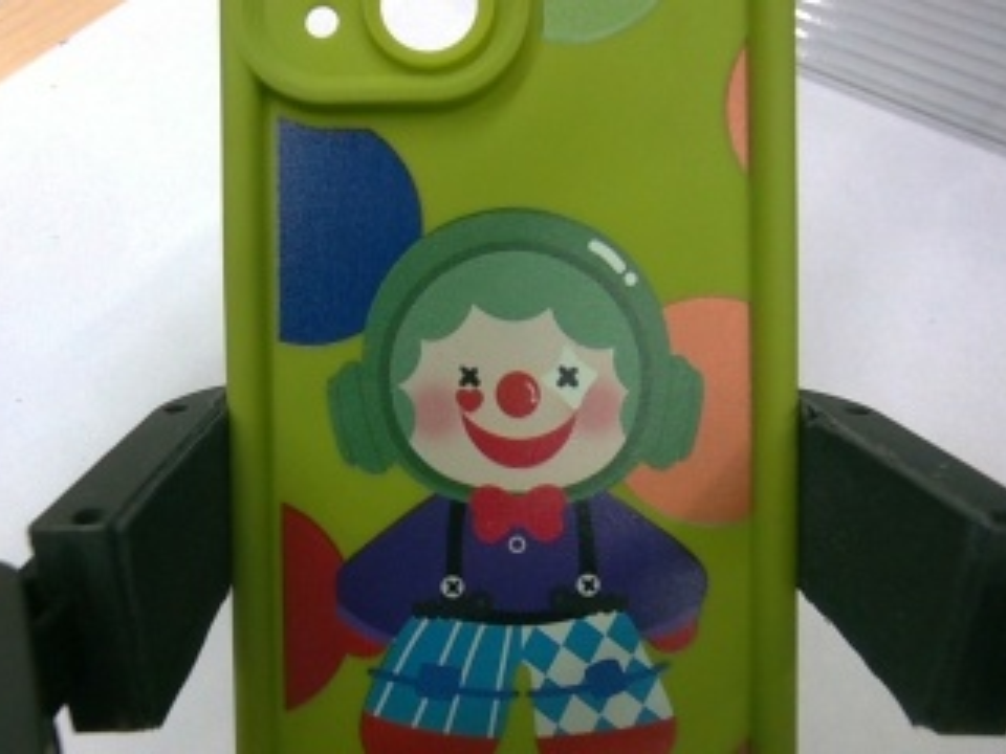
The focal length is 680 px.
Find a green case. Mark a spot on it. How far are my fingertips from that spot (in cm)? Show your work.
Where the fingertips would meet: pixel (511, 416), depth ≈ 11.2 cm
Green case: pixel (510, 196), depth ≈ 7.6 cm
Forward = object depth - fingertip depth = 7.6 - 11.2 = -3.6 cm
Right of the fingertips ≈ -0.3 cm
Down from the fingertips ≈ -2.7 cm
Distance = √(forward² + right² + down²) = √((-3.6)² + (-0.3)² + (-2.7)²) = 4.5 cm
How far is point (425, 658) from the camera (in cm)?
7.8
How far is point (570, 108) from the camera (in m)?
0.076
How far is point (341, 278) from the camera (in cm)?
7.8
